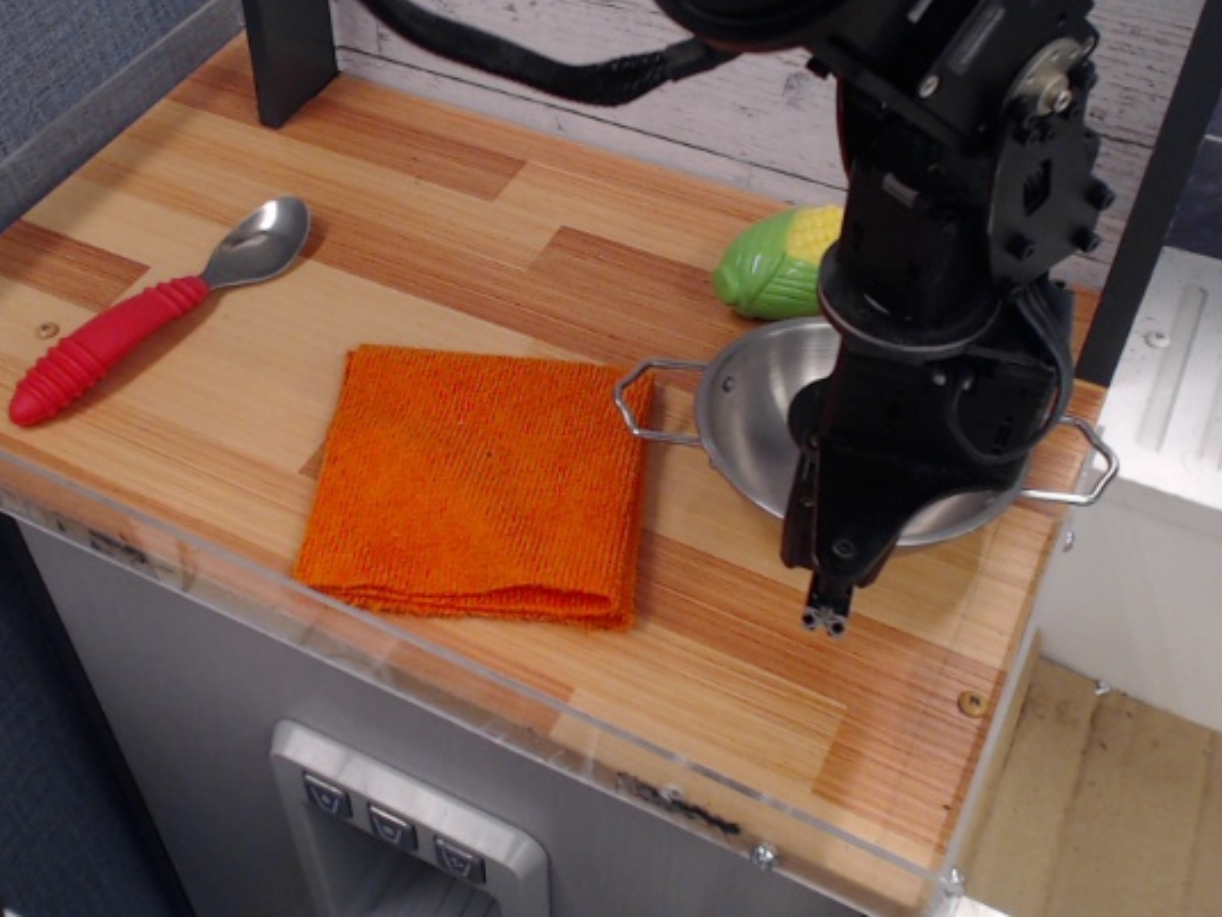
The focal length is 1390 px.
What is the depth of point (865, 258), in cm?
30.0
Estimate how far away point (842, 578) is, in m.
0.313
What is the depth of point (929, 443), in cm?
32.6
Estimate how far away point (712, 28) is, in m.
0.202
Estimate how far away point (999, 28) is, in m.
0.231
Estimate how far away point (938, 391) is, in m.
0.312
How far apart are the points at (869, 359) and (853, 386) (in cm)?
1.1
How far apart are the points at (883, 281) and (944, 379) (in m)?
0.029
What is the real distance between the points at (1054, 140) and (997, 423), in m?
0.079
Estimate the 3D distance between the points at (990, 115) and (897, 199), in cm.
3.7
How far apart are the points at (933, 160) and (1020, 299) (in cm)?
4.4
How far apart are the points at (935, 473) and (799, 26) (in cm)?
16.2
